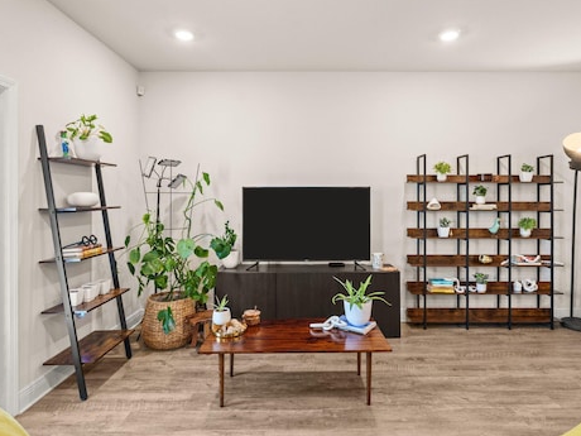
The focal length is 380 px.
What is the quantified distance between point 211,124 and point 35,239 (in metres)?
2.08

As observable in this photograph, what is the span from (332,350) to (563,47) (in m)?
3.38

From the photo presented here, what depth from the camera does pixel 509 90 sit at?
3957mm

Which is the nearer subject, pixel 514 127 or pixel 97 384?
pixel 97 384

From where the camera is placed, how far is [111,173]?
3.64m

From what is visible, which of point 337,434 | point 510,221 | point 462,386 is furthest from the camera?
point 510,221

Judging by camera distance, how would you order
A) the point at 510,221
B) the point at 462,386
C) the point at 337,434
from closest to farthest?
the point at 337,434 < the point at 462,386 < the point at 510,221

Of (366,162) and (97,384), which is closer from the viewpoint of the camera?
(97,384)

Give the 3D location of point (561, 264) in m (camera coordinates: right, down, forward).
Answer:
(2.84, 0.49, 3.85)

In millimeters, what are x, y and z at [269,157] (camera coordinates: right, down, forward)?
(-223, -675, 4143)

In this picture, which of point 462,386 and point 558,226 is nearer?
point 462,386

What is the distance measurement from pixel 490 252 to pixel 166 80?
4.02 meters

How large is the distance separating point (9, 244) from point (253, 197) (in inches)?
80.8

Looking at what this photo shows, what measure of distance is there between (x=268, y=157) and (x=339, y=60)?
1.25m

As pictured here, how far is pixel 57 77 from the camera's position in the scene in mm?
2803

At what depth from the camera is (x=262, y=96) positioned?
162 inches

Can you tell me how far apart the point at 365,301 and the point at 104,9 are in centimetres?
283

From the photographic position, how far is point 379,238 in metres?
4.12

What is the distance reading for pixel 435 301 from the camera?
411 cm

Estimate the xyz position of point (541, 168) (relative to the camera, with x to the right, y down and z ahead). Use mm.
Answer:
(2741, -541, 3972)

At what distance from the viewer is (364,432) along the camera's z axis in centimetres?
220

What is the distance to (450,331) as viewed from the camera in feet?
12.6

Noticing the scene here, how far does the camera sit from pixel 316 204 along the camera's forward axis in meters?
3.88
